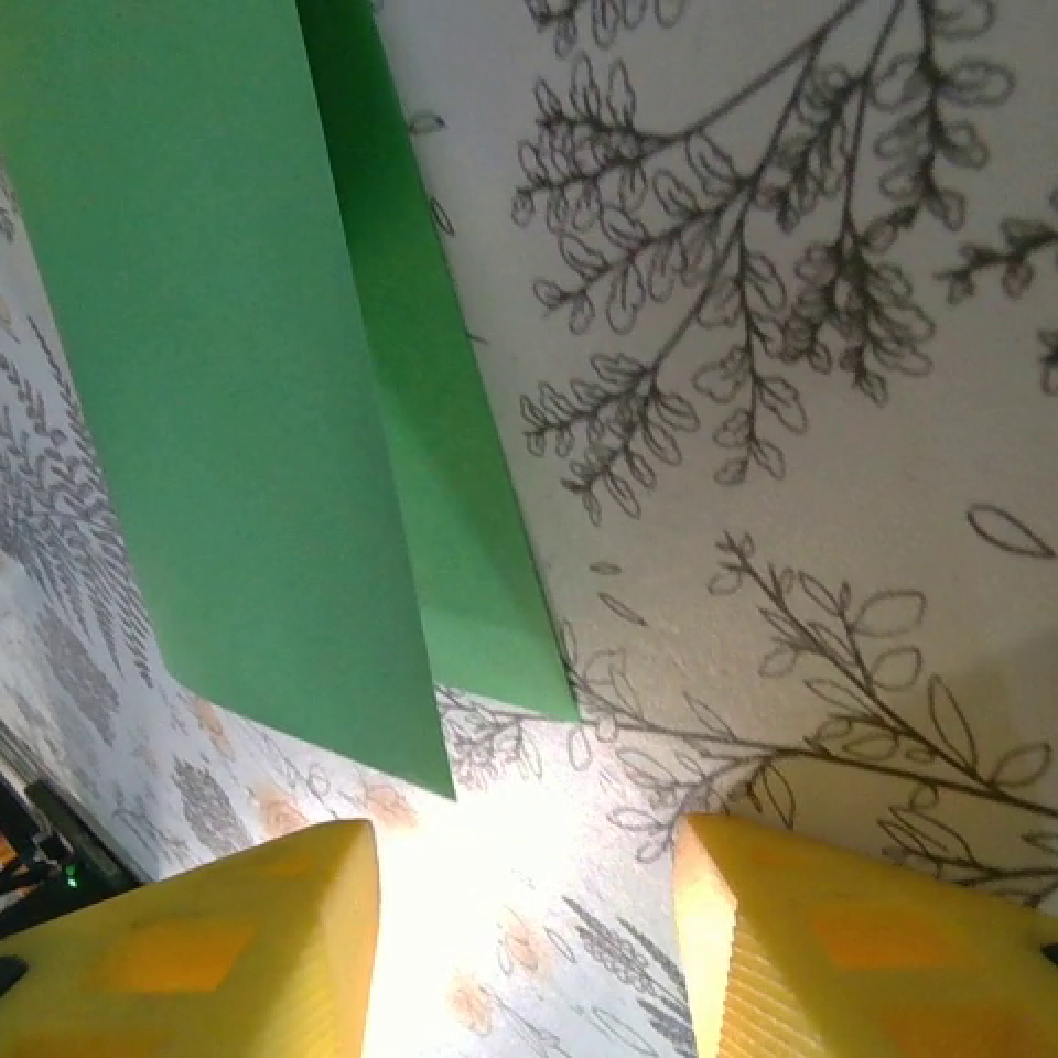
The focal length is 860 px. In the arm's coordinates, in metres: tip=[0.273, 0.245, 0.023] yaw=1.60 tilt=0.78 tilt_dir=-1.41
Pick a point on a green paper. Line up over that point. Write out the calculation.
Green paper: pixel (490, 629)
Going straight down, the gripper lands at: (605, 788)
Gap right in the image: about -0.018 m
Gap up in the image: about 0.016 m
Image right, in the arm's axes = (cos(yaw), sin(yaw)) = (cos(1.60), sin(1.60)) = (-0.029, 1.000)
Image up, in the arm's axes = (-sin(yaw), cos(yaw)) = (-1.000, -0.029)
Move = gap right * image right + gap up * image up = -0.018 * (-0.029, 1.000) + 0.016 * (-1.000, -0.029) = (-0.015, -0.018) m
Target = tip + move = (0.273, 0.245) + (-0.015, -0.018) = (0.258, 0.227) m
Distance to move = sqrt((-0.015)^2 + (-0.018)^2) = 0.023 m
Already lined up (within 0.02 m)? 0.023 >= 0.02, so no
